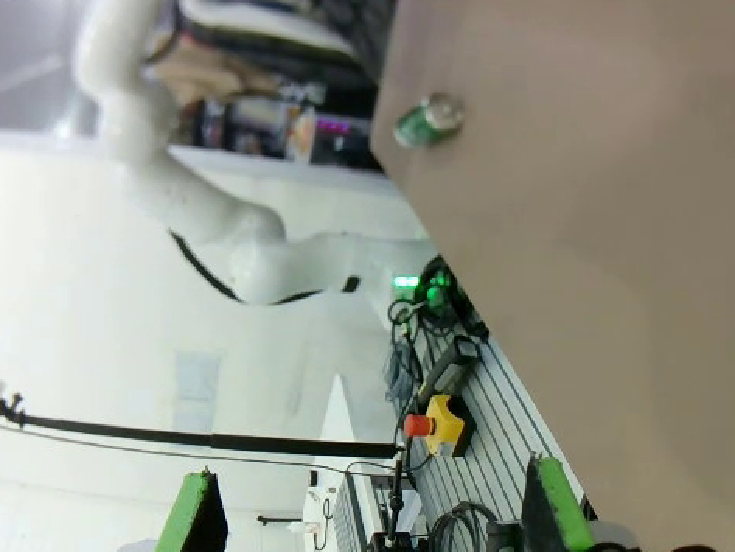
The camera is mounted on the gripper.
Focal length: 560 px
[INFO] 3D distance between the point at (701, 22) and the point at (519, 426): 22.4 inches
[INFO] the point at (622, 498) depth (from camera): 13.1 inches
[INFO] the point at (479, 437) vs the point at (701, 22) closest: the point at (701, 22)
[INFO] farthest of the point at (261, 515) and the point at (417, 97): the point at (261, 515)
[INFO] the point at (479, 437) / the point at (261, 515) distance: 79.3 inches
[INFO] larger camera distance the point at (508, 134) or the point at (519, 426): the point at (519, 426)
